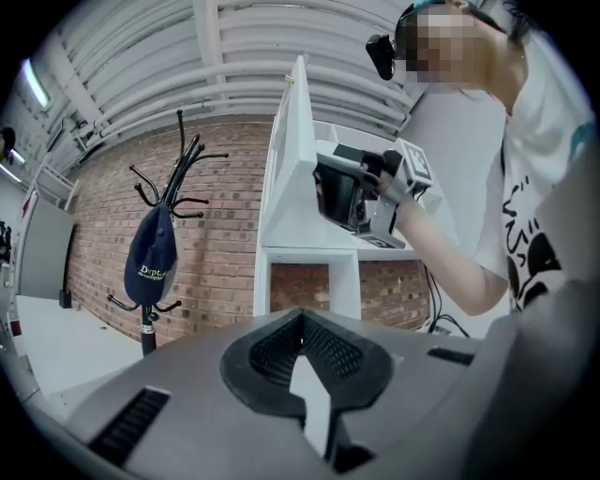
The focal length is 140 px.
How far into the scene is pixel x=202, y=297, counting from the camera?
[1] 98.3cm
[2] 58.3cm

2

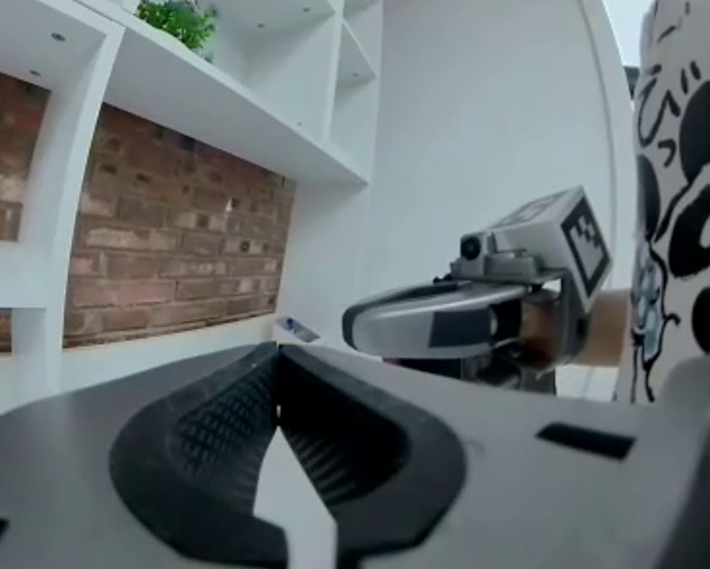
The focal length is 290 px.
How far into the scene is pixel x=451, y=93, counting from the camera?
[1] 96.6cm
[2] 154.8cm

1

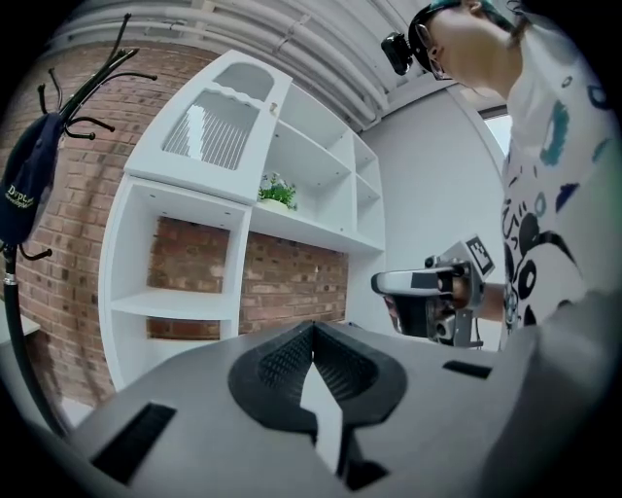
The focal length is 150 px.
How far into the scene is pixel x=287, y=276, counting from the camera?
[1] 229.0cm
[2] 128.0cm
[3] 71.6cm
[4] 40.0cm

3

